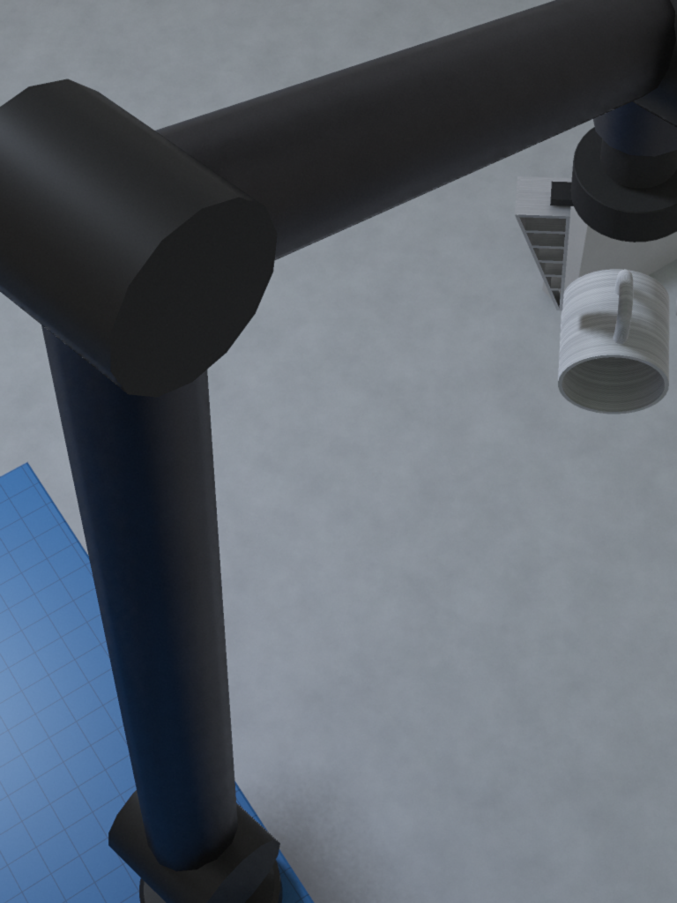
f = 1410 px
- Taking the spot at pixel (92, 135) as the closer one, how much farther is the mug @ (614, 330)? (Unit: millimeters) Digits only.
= 525
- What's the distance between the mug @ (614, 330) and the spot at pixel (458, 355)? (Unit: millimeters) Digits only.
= 1133
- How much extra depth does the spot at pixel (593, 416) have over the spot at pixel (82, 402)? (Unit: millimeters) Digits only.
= 1527
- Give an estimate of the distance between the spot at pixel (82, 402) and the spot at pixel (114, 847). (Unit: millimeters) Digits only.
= 528
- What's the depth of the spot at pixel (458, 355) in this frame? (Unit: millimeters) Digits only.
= 2146
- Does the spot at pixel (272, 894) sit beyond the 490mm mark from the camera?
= Yes
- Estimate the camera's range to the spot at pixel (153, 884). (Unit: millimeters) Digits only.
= 965
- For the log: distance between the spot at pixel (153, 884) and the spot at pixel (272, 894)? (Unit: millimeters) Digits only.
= 131
